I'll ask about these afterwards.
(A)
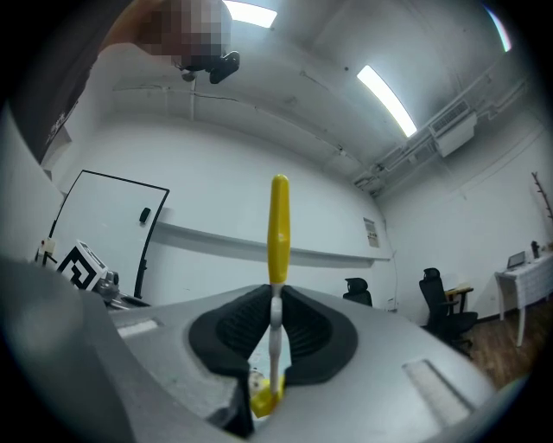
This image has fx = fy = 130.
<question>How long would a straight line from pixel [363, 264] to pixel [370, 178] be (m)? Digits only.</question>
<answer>1.88</answer>
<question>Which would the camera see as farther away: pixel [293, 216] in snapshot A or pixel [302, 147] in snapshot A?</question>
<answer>pixel [302, 147] in snapshot A</answer>
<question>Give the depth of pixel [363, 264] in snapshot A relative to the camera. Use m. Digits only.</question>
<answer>2.04</answer>
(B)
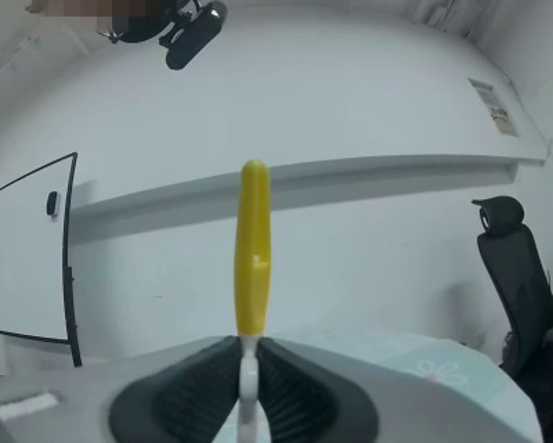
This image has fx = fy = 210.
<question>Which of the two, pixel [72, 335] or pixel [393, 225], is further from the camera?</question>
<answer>pixel [393, 225]</answer>
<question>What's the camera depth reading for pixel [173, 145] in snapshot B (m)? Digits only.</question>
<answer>0.96</answer>
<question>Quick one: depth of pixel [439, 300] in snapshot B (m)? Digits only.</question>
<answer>1.00</answer>
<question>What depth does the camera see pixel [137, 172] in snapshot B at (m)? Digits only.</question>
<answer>0.91</answer>
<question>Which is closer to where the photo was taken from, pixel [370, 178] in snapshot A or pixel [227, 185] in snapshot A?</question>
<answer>pixel [227, 185] in snapshot A</answer>
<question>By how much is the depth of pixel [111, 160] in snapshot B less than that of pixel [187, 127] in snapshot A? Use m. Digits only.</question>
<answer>0.49</answer>
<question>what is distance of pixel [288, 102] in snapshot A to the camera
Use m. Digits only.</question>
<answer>1.56</answer>
